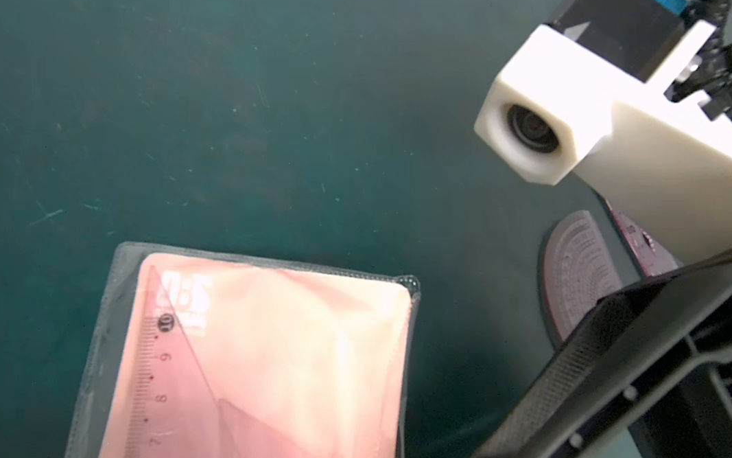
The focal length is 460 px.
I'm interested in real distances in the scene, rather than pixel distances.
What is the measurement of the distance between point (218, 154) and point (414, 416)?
104 millimetres

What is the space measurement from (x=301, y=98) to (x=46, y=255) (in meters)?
0.101

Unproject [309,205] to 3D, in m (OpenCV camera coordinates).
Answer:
(-0.020, -0.007, 0.163)

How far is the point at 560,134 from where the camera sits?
10.5 centimetres

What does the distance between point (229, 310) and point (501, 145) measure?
80 millimetres

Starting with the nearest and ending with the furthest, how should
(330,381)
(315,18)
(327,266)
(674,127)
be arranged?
1. (674,127)
2. (330,381)
3. (327,266)
4. (315,18)

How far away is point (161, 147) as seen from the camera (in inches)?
5.74

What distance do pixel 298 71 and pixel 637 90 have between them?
12.3 cm

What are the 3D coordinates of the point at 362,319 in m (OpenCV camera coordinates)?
(-0.001, 0.025, 0.130)

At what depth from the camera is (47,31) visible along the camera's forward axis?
144 mm

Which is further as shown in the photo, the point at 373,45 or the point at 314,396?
the point at 373,45

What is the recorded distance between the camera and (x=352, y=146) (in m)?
0.183

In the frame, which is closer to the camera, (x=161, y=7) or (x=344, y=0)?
(x=161, y=7)

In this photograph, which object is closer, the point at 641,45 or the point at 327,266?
the point at 641,45

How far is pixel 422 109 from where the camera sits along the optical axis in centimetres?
21.2

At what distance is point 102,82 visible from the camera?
0.146 meters

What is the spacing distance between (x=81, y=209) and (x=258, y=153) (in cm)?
5.8

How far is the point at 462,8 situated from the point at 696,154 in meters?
0.187

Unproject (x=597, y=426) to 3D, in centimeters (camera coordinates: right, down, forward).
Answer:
(5.1, 4.2, 10.1)

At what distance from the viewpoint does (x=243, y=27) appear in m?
0.183

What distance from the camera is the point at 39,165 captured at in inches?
4.98

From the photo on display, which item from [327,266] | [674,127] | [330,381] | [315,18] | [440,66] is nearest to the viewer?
[674,127]

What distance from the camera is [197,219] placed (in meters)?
0.141
